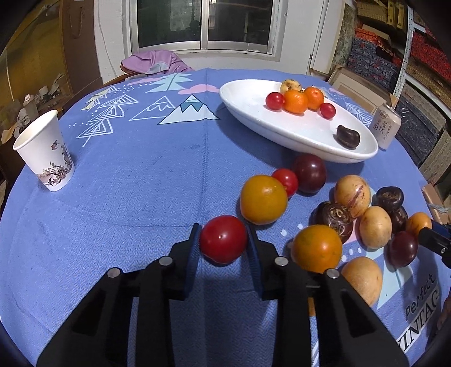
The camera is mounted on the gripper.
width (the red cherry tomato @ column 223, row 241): 3cm
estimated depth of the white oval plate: 22cm
